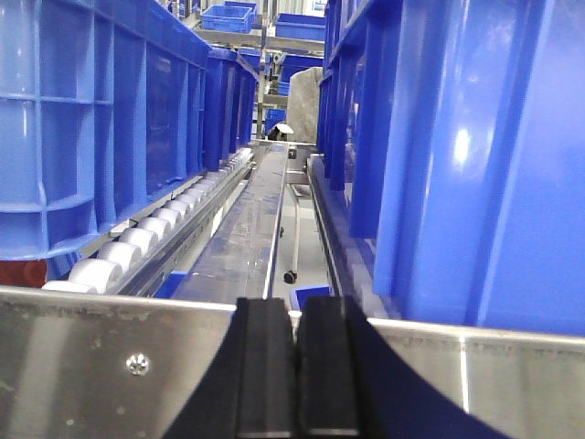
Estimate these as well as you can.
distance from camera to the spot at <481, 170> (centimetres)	19
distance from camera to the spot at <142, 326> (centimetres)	18
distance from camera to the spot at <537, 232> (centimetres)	19
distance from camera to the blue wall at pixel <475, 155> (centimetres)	18
